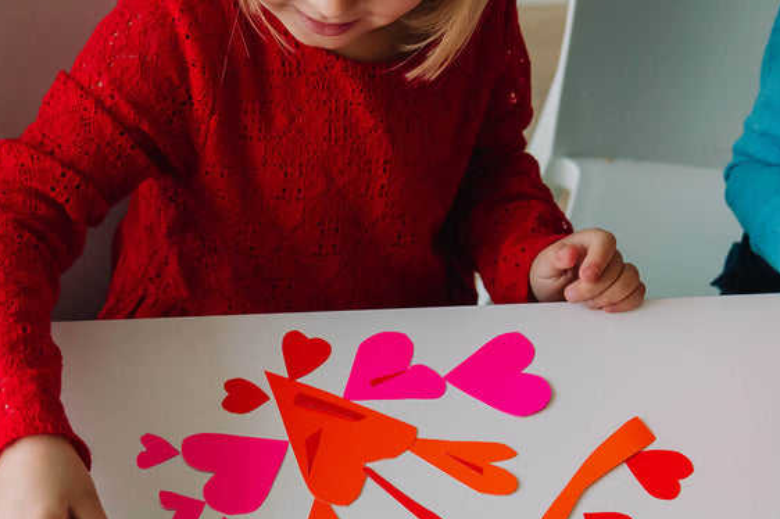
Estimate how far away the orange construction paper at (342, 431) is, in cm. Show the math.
Opposite edges: (268, 382), (416, 439)
Actual size ≈ 10.6 cm
Apparent size = sqrt((416 - 268)^2 + (439 - 382)^2) = 159 px
Focal length ≈ 1130 px
Distance from the camera = focal length * actual size / apparent size = 1130 * 10.6 / 159 = 75.3 cm
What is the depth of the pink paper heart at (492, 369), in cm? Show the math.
Opposite edges: (461, 390), (528, 339)
Actual size ≈ 5.9 cm
Apparent size = sqrt((528 - 461)^2 + (390 - 339)^2) = 84 px
Distance from the camera = focal length * actual size / apparent size = 1130 * 5.9 / 84 = 79.4 cm
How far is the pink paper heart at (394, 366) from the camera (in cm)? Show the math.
Opposite edges: (345, 388), (446, 385)
Actual size ≈ 7.1 cm
Apparent size = sqrt((446 - 345)^2 + (388 - 385)^2) = 101 px
Distance from the camera = focal length * actual size / apparent size = 1130 * 7.1 / 101 = 79.4 cm
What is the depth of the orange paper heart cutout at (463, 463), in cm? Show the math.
Opposite edges: (408, 450), (514, 457)
Actual size ≈ 6.9 cm
Apparent size = sqrt((514 - 408)^2 + (457 - 450)^2) = 106 px
Distance from the camera = focal length * actual size / apparent size = 1130 * 6.9 / 106 = 73.6 cm
